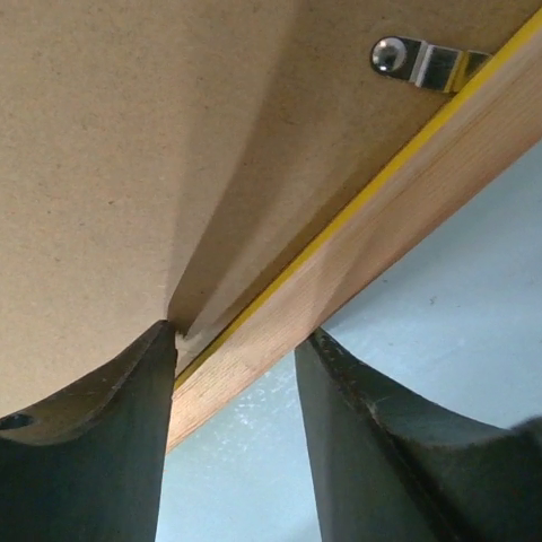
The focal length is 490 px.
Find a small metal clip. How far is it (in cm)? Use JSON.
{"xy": [420, 62], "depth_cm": 9.3}
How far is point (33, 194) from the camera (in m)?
0.140
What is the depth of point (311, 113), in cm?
10.6
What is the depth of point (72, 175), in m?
0.132
